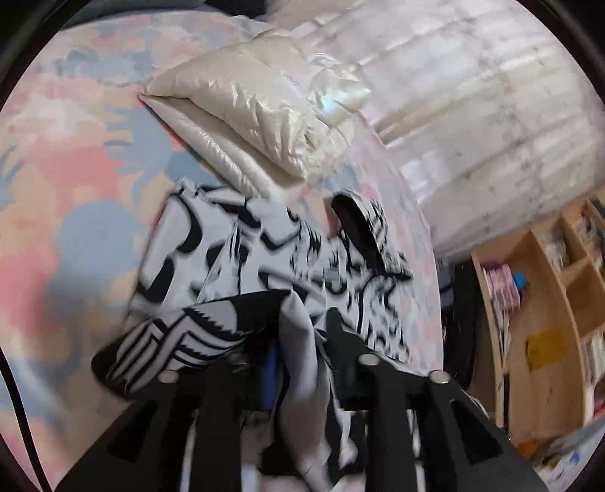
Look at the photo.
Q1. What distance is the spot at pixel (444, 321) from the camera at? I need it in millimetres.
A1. about 1110 mm

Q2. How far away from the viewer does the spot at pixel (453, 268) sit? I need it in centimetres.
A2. about 123.5 cm

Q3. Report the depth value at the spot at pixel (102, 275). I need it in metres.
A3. about 0.134 m

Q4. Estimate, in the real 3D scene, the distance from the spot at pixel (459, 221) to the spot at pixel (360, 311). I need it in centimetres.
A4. about 112.9 cm

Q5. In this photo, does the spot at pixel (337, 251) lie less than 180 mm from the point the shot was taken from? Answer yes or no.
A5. no

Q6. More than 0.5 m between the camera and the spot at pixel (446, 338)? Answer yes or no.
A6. yes

